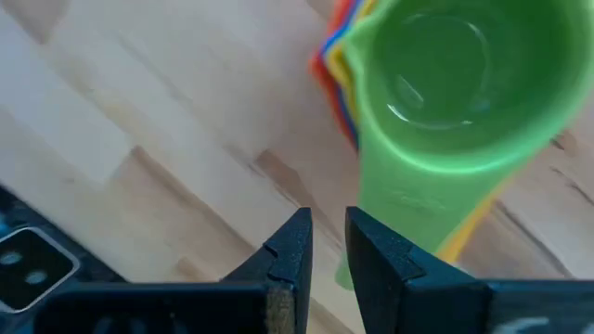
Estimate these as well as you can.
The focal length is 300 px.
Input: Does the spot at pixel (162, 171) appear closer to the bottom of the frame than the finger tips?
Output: no
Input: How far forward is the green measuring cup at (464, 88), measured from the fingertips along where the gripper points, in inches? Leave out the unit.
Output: 2.1
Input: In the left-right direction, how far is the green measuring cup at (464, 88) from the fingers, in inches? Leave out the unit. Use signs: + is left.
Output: -2.7
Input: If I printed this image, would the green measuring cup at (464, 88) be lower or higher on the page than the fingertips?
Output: higher
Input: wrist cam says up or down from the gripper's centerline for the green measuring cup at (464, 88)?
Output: up
